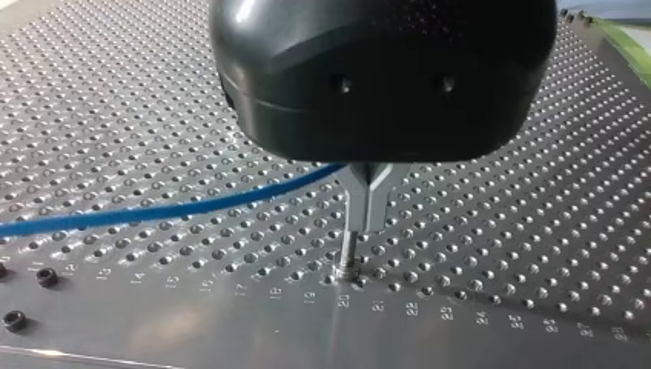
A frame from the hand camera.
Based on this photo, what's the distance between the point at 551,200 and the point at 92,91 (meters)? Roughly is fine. approximately 0.41 m
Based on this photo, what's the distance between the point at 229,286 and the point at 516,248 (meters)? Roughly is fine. approximately 0.19 m
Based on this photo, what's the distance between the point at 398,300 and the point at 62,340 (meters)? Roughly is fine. approximately 0.18 m
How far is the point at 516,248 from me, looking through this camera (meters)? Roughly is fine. approximately 0.32 m
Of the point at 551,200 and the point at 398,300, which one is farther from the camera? the point at 551,200
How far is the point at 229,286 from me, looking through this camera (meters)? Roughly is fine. approximately 0.27 m
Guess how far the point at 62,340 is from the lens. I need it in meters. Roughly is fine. approximately 0.24 m
